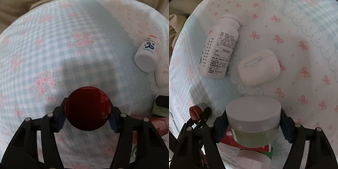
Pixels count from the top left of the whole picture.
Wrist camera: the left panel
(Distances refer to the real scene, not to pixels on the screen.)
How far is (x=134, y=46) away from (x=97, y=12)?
154mm

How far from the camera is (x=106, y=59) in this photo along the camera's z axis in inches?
5.32

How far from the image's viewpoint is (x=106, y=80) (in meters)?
0.13

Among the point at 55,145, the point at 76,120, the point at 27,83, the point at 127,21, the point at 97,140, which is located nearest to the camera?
the point at 55,145

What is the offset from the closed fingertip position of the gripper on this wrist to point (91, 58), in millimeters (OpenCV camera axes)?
(8, -75, 4)

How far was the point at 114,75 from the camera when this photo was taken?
12.9 cm

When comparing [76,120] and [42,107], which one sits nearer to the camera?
[76,120]

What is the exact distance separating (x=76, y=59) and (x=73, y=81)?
4.0cm

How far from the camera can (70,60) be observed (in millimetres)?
136

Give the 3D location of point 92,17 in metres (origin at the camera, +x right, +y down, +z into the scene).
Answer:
(0.019, -0.183, 0.161)

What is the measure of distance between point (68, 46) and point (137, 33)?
0.615ft

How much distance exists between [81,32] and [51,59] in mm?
88

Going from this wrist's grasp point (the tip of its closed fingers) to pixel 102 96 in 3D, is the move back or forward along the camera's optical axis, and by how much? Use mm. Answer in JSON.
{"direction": "back", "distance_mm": 41}

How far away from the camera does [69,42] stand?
144mm

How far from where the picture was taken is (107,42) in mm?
142

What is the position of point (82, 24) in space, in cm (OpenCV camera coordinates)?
(-0.5, -14.5, 15.5)

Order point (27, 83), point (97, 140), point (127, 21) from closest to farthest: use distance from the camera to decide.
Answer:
point (97, 140) → point (27, 83) → point (127, 21)

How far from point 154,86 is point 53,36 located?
0.25 metres

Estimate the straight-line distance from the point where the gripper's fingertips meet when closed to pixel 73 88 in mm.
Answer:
31

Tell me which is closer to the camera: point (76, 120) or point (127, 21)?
point (76, 120)

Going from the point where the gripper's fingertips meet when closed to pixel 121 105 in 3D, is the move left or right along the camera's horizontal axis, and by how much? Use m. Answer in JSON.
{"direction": "right", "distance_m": 0.056}

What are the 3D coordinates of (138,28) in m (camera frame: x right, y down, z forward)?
(0.156, -0.160, 0.151)

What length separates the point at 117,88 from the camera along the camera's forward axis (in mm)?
125

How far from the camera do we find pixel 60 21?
0.526 ft

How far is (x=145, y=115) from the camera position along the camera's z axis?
113 millimetres

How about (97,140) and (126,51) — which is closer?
(97,140)
